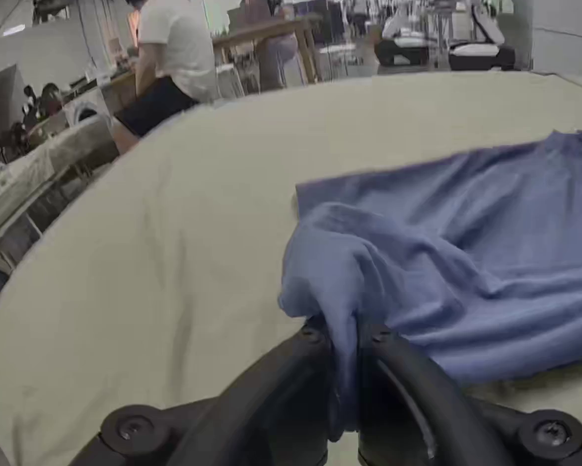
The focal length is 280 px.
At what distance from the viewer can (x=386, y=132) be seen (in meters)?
0.498

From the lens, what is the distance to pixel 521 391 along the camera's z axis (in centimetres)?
12.9

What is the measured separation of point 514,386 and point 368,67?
3984 millimetres

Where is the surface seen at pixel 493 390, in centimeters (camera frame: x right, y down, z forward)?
(12.8, 11.2, 13.8)

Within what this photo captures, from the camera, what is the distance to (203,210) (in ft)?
1.446

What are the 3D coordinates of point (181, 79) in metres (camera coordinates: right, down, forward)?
(-0.579, -0.742, 1.228)

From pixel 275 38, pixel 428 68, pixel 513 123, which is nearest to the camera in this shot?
pixel 513 123

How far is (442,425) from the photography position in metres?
0.057

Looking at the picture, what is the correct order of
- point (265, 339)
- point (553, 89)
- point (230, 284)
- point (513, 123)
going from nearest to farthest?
point (265, 339) < point (230, 284) < point (513, 123) < point (553, 89)

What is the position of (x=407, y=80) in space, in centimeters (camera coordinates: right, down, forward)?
(36.2, -48.7, 76.0)

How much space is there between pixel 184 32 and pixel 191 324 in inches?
56.20

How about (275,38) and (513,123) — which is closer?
(513,123)

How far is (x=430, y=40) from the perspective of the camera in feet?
8.999

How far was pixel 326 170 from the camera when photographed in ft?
1.441

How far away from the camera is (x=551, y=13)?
1348mm

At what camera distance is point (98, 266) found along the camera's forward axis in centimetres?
40.0

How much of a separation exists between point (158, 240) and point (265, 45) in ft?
7.206

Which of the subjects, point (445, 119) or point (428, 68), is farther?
point (428, 68)

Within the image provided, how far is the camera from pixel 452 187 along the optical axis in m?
0.300

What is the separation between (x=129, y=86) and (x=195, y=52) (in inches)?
38.17

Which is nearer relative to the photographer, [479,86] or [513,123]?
[513,123]

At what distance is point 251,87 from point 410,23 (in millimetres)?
2236

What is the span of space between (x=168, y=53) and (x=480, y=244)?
59.66 inches
